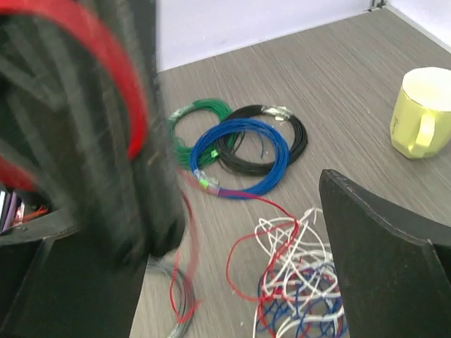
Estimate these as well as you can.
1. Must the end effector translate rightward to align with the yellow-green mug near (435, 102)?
Yes
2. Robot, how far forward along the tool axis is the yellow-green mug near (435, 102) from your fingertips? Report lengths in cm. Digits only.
19.9
